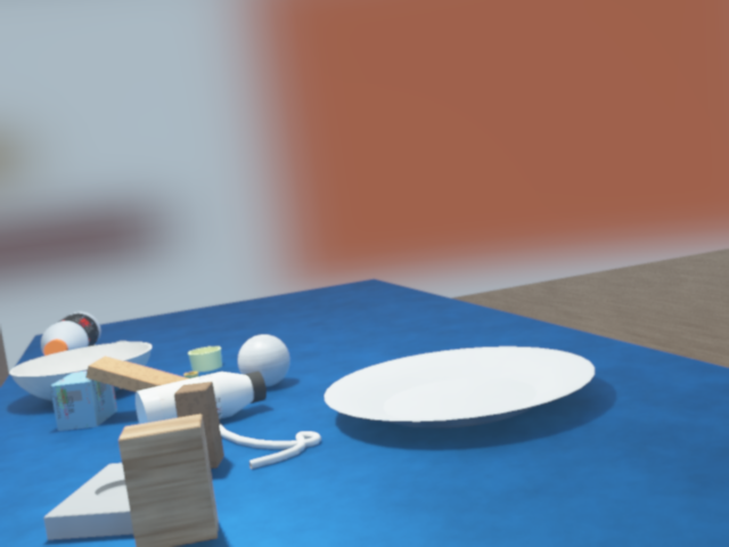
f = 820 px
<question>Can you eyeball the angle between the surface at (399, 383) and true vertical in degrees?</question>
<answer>Approx. 71 deg</answer>
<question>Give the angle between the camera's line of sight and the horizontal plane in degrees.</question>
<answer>Approx. 6 deg</answer>
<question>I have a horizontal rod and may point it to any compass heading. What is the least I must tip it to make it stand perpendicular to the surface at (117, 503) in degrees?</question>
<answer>Approx. 90 deg</answer>
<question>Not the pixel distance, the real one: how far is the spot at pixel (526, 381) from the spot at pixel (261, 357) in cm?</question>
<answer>Approx. 28.3 cm</answer>
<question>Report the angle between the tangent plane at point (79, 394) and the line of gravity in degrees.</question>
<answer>Approx. 0 deg</answer>
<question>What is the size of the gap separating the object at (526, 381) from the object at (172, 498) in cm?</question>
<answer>Approx. 15.7 cm</answer>
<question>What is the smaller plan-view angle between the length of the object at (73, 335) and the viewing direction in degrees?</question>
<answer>Approx. 7 deg</answer>
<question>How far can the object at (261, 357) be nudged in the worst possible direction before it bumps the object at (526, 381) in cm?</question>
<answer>Approx. 10.3 cm</answer>
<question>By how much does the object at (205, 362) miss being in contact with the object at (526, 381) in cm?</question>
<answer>Approx. 27.7 cm</answer>
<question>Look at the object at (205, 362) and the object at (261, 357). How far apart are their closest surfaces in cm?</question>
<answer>Approx. 12.2 cm</answer>
